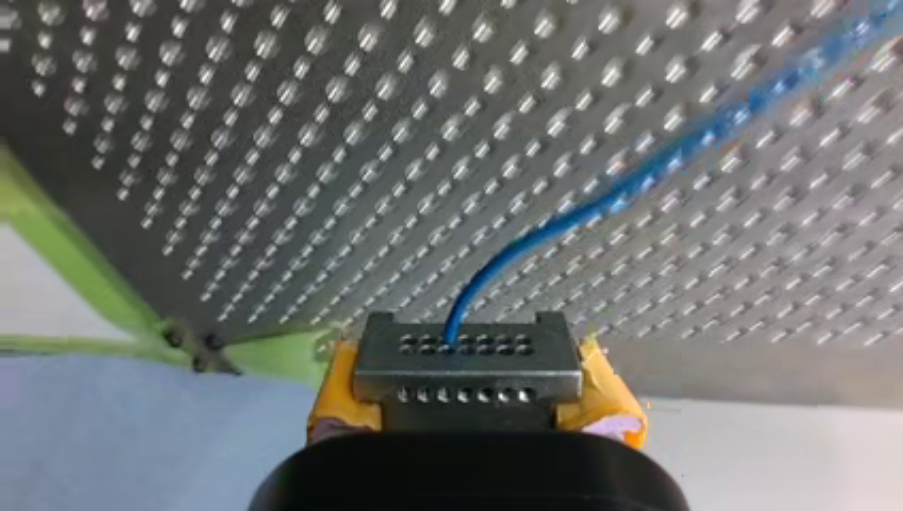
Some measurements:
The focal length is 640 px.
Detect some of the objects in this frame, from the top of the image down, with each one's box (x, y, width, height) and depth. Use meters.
blue wire: [443, 0, 460, 345]; 0.201 m
perforated metal panel: [0, 0, 903, 405]; 0.282 m
green strap: [0, 147, 334, 236]; 0.333 m

